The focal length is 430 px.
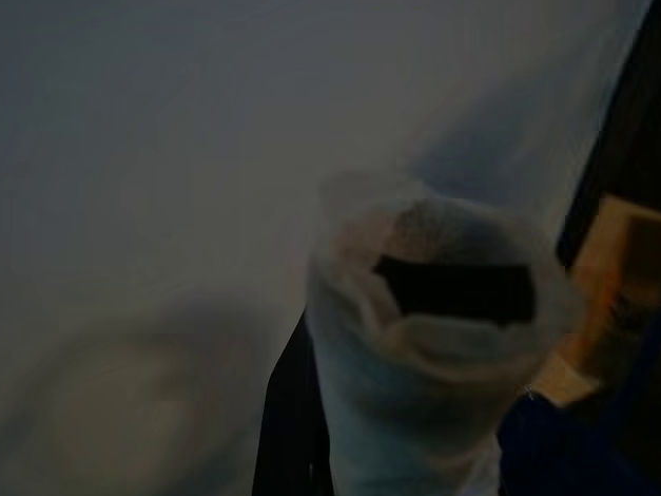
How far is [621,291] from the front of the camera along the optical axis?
934mm

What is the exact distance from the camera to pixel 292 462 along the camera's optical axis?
62 millimetres

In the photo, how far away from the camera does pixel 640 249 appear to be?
89.1 cm

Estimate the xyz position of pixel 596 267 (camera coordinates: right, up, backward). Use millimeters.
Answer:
(579, -42, -932)

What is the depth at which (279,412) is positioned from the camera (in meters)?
0.067

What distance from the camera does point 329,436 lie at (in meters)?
0.065

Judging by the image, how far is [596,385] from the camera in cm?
85.3

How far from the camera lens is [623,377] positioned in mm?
826

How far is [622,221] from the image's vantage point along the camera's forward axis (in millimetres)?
882

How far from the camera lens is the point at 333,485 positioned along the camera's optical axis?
66mm
